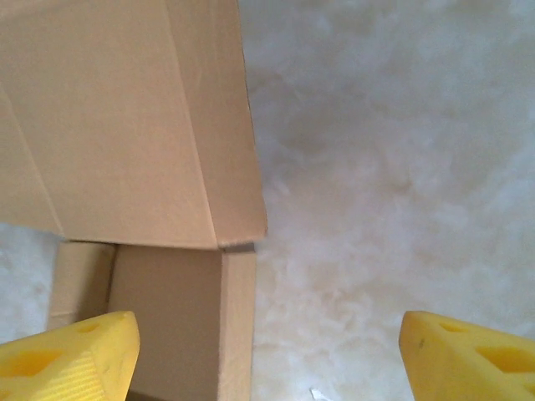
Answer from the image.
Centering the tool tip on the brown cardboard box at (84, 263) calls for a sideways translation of 15.4 centimeters to the left.
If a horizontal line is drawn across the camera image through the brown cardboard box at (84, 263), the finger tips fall below it.
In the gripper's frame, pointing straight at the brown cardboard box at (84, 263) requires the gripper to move down.
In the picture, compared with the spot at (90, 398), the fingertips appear higher.
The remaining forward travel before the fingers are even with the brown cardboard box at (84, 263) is 15.7 centimeters.
